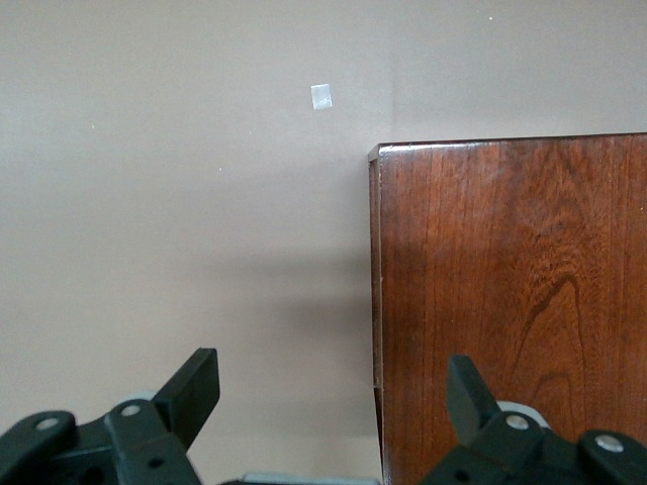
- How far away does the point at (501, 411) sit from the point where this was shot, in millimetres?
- 102 mm
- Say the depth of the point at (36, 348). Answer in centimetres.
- 59.2 cm
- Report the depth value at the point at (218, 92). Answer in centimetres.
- 51.1 cm
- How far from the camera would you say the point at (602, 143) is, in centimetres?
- 30.5 cm
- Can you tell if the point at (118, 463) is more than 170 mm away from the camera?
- no
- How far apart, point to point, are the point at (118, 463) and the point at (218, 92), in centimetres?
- 50.4 cm
